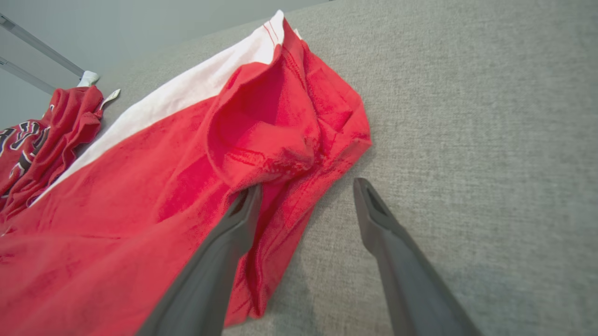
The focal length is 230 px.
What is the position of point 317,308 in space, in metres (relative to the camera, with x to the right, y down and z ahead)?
(0.008, 0.062, 0.102)

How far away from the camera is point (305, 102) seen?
13.2 cm

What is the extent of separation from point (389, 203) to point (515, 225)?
48 millimetres

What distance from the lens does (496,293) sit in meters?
0.08

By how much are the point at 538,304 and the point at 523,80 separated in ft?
0.34

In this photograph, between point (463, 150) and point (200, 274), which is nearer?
point (200, 274)

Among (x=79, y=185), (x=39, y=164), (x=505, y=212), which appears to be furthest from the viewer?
(x=39, y=164)

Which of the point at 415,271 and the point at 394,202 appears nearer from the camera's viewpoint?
the point at 415,271

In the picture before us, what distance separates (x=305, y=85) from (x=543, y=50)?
5.06 inches

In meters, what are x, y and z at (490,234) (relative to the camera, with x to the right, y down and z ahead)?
(0.077, 0.027, 0.091)

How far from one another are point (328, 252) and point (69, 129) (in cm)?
33.2

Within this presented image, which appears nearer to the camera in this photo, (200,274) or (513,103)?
(200,274)

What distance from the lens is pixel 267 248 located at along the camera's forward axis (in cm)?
11.1

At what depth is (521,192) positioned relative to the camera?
92mm

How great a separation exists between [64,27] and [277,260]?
40.01 inches

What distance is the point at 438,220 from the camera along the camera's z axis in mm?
99

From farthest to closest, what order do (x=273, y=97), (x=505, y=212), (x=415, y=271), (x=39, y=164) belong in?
(x=39, y=164) → (x=273, y=97) → (x=505, y=212) → (x=415, y=271)

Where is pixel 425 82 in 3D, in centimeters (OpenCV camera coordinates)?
(7.2, -4.8, 13.0)

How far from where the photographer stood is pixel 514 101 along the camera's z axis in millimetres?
108

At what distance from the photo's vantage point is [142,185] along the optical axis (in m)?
0.15

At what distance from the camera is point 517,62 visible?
117 mm

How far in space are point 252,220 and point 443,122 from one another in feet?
0.34

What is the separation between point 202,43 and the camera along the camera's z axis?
0.26 meters
